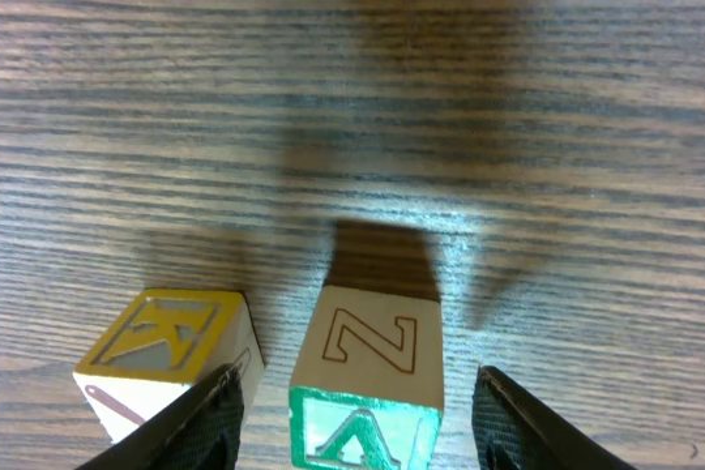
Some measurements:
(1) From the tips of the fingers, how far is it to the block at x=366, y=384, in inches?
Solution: 0.6 inches.
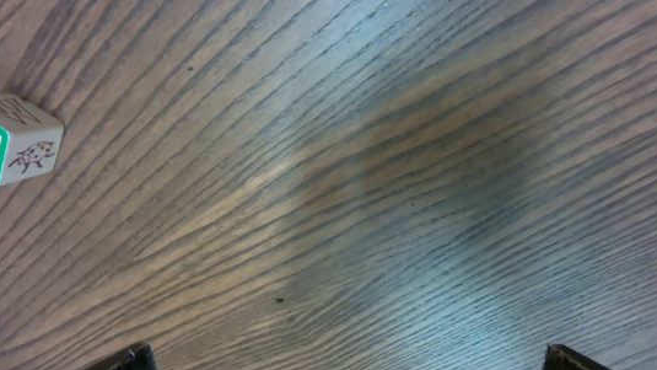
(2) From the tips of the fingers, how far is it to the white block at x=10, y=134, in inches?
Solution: 7.1 inches.
